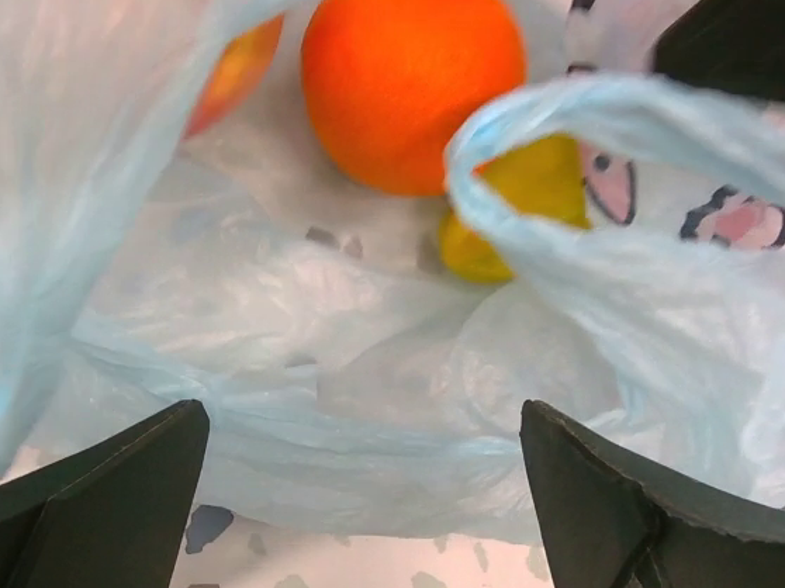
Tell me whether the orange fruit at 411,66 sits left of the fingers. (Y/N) N
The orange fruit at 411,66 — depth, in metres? It's about 0.16 m away.
